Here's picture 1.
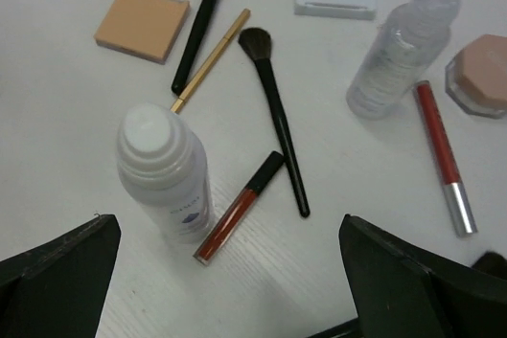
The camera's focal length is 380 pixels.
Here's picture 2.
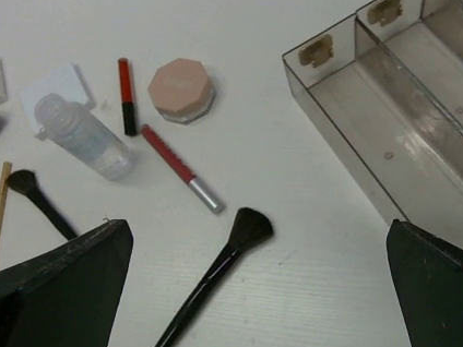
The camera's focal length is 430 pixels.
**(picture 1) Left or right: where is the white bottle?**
right

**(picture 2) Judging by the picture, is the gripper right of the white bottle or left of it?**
right

